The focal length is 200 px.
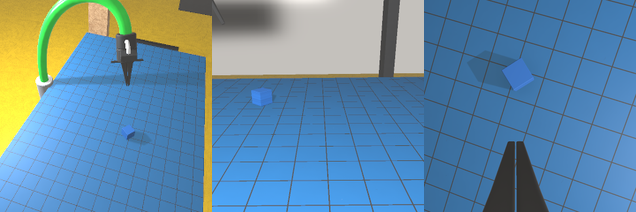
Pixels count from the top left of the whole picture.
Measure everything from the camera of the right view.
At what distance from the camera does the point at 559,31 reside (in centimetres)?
37.4

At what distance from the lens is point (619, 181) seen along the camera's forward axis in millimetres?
379

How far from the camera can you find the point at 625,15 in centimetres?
36.8

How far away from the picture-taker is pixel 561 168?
38.3 cm

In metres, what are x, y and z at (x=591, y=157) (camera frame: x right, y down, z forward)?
(0.115, 0.098, 0.380)

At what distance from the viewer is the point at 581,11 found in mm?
371

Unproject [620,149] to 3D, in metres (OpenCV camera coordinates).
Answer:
(0.168, 0.080, 0.377)

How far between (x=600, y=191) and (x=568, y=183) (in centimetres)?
6.2

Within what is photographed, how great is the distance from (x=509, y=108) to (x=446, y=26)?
21.0 cm

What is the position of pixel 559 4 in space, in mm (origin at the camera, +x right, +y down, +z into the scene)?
(56, -191, 373)

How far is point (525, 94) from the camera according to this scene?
15.01 inches

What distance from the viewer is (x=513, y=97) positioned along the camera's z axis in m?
0.382

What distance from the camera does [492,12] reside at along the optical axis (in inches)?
14.90

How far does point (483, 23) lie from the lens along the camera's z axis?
0.380m

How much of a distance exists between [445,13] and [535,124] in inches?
11.27

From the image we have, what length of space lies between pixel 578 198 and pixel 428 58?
16.12 inches
